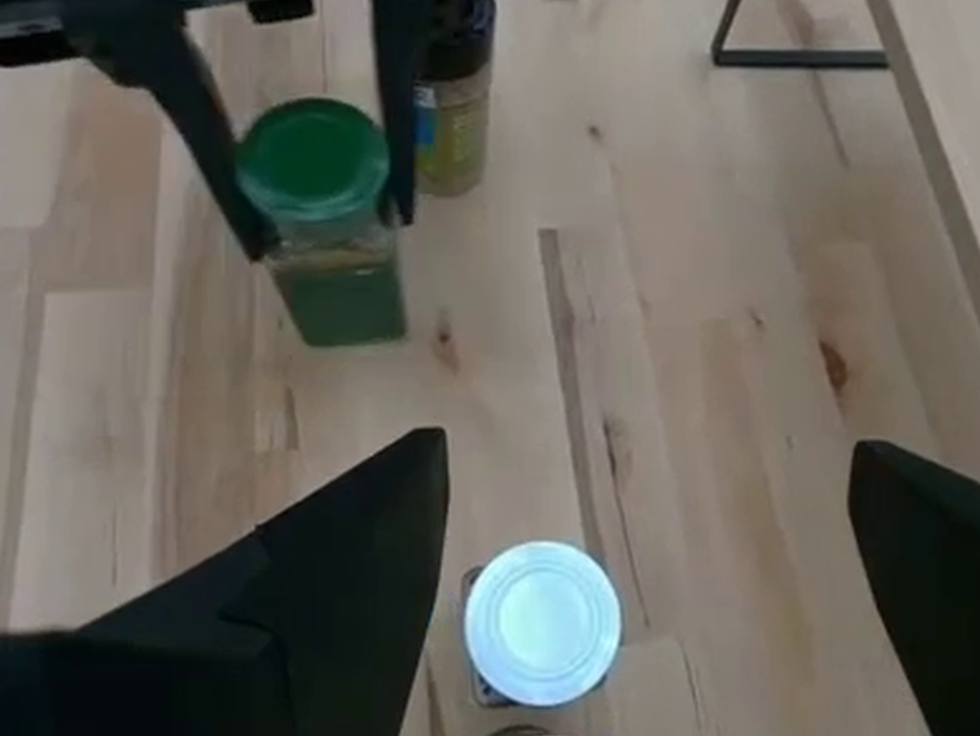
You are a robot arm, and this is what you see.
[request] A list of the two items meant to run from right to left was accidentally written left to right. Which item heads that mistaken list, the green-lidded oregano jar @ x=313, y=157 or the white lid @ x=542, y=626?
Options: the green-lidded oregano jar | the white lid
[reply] the green-lidded oregano jar
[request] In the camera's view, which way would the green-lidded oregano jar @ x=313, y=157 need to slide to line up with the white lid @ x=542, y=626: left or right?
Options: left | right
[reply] right
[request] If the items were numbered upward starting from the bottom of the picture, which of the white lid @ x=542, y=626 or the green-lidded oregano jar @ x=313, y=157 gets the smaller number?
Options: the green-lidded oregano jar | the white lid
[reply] the white lid
